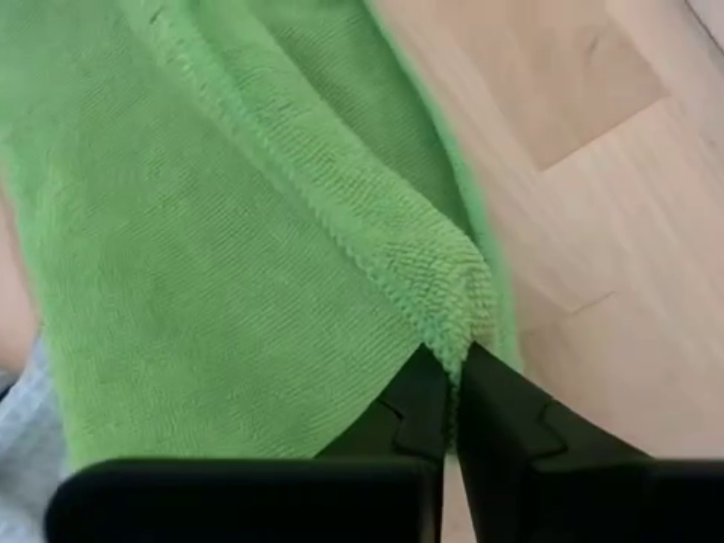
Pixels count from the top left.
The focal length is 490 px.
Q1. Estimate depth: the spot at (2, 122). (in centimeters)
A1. 21.9 centimeters

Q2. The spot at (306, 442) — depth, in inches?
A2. 6.3 inches

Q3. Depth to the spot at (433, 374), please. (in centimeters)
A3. 8.4 centimeters

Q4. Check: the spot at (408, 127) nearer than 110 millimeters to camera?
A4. No

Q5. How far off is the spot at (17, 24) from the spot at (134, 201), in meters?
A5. 0.106 meters

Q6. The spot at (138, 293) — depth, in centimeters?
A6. 18.7 centimeters

